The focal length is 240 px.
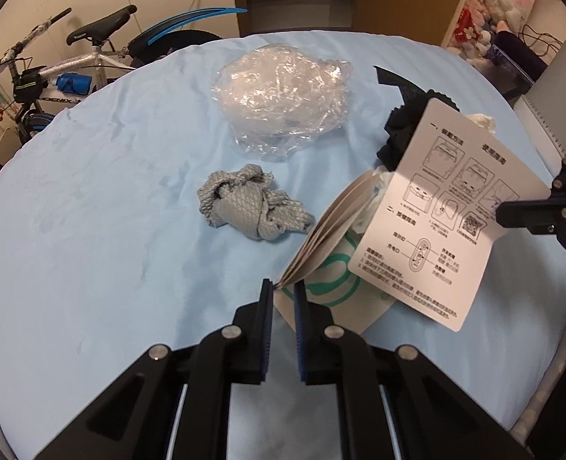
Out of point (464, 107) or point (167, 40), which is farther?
point (167, 40)

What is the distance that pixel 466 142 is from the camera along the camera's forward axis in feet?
0.29

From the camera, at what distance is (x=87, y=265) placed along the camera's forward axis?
17.3 centimetres

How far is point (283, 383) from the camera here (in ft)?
0.45

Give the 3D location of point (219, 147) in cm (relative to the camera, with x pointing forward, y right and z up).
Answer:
(21.3, -6.1, 7.9)

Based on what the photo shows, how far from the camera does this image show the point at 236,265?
0.555 ft

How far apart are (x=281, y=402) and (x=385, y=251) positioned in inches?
4.83

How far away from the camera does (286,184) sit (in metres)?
0.19

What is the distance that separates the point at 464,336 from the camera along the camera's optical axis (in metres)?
0.14

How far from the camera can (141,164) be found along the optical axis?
21.2 cm

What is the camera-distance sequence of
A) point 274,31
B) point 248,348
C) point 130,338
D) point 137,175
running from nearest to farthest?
point 248,348, point 130,338, point 137,175, point 274,31

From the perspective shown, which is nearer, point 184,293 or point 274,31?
point 184,293

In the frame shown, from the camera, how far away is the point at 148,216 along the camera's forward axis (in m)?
0.19

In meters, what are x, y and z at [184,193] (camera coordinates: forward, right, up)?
(0.195, -0.087, 0.032)

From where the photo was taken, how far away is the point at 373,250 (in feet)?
0.43

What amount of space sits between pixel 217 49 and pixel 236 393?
44.5 centimetres

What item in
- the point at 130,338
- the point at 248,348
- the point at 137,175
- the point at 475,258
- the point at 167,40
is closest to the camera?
the point at 248,348

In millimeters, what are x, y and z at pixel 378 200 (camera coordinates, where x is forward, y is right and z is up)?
(144, 62, 19)

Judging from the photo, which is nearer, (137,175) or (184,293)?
(184,293)

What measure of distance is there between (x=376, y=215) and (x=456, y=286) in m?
0.07

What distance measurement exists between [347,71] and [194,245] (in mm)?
207

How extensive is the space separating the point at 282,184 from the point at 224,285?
93mm

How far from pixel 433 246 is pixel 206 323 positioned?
0.520 feet
